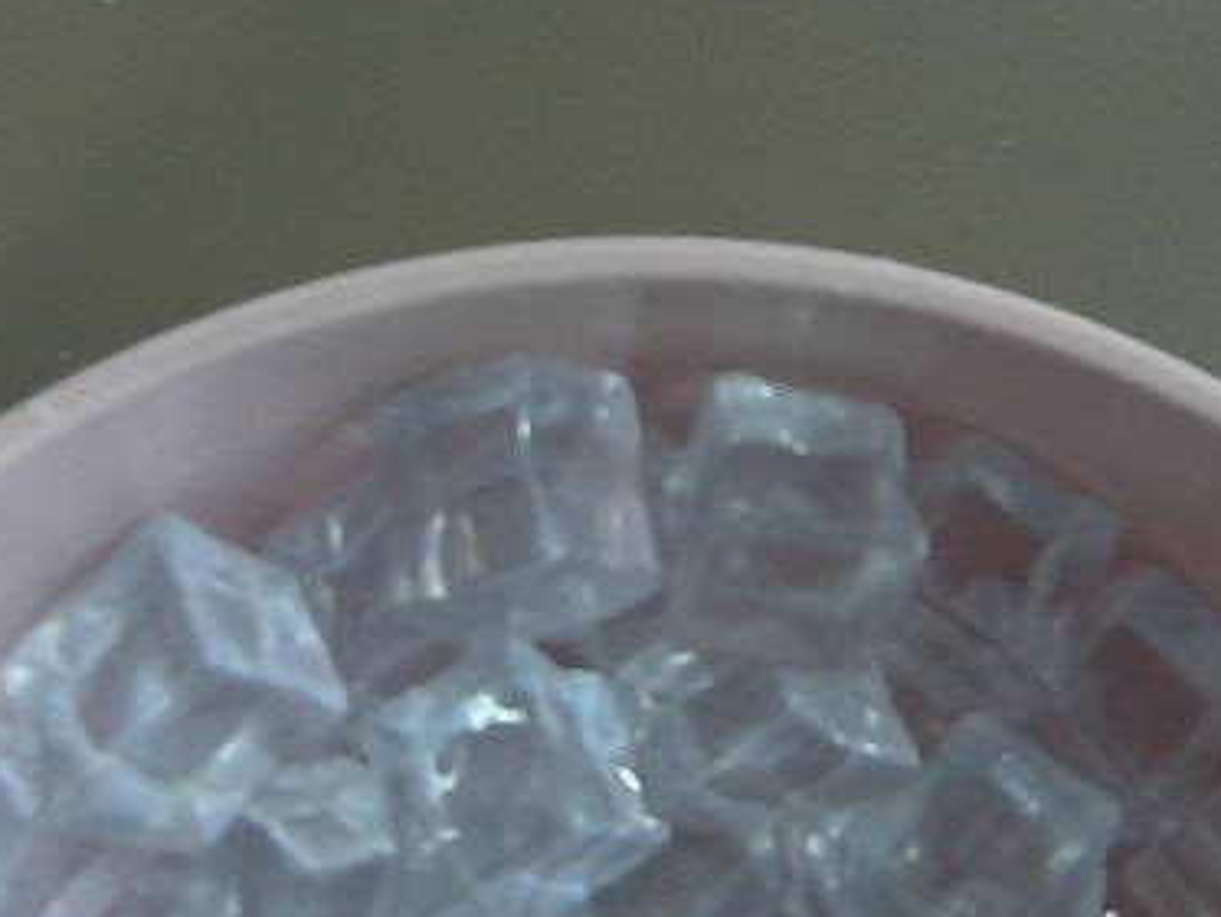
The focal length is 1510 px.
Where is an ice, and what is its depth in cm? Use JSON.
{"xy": [181, 679], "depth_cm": 15.5}
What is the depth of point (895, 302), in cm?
15.6
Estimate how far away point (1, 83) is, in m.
0.228
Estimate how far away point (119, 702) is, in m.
0.155
